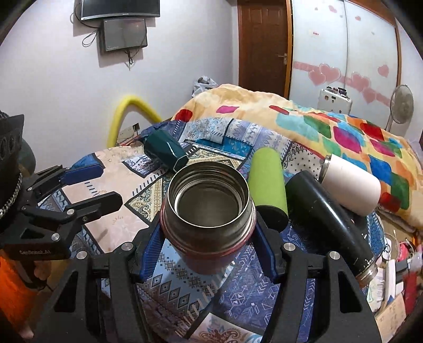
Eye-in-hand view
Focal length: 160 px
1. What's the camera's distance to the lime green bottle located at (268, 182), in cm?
About 22.0 cm
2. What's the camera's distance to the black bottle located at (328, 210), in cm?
About 17.3 cm
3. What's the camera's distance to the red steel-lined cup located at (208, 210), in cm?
About 11.5 cm
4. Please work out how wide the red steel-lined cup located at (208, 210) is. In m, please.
About 0.060 m
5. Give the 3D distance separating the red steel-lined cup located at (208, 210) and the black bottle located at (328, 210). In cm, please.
About 17.5 cm
